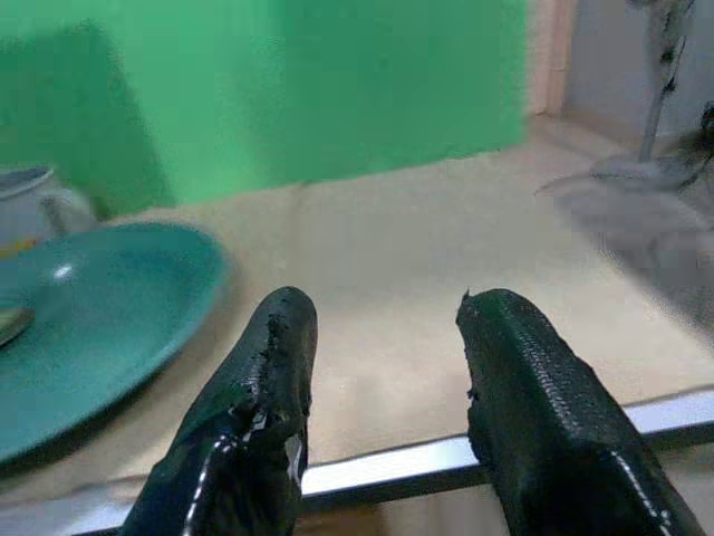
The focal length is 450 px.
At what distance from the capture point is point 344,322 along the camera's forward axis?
273 millimetres

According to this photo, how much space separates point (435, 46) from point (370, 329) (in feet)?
0.953

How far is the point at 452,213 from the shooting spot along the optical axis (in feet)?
1.229

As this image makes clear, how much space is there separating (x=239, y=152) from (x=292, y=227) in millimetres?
115

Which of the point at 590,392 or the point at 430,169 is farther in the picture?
the point at 430,169

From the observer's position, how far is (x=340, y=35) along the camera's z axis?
406mm

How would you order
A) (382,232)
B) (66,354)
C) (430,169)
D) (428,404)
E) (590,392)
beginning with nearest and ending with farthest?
(590,392) → (428,404) → (66,354) → (382,232) → (430,169)

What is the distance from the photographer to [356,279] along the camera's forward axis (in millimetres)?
312

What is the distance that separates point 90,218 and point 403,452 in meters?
0.376

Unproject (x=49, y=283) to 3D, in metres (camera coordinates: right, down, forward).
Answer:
(-0.236, 0.015, 0.348)

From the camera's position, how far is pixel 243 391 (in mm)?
64

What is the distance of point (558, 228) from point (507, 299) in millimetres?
272

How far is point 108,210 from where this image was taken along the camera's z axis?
0.471 m

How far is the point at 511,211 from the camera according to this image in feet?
1.187

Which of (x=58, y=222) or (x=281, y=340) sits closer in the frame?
(x=281, y=340)

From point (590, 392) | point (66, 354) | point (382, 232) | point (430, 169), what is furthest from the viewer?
point (430, 169)

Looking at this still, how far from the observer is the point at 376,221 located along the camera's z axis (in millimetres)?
384

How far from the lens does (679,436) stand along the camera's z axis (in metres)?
0.189

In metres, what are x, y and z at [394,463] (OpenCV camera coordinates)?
(0.016, 0.085, 0.192)

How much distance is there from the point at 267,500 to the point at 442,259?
0.873 feet

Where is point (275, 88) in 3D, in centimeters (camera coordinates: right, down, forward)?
(-7.6, -16.3, 42.5)

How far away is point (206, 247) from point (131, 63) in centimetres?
21.5

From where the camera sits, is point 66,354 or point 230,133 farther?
point 230,133
